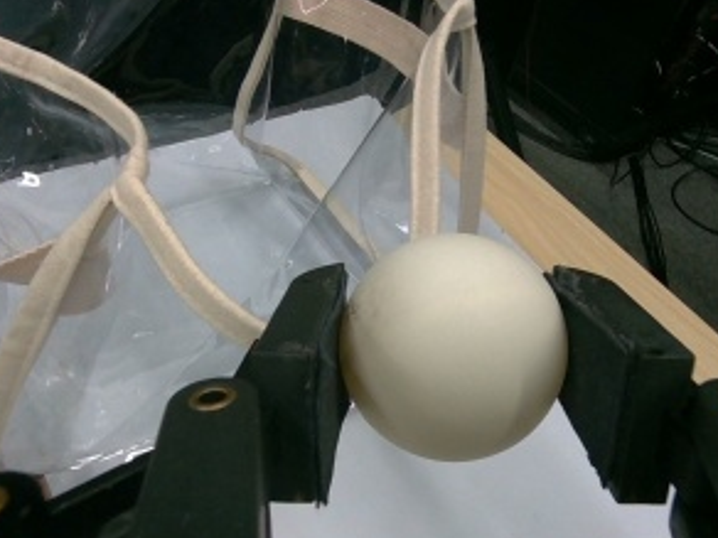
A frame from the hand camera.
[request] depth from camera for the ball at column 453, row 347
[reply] 8.1 centimetres
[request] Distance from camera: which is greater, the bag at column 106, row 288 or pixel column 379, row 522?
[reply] pixel column 379, row 522
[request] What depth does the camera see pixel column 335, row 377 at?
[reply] 8.6 centimetres
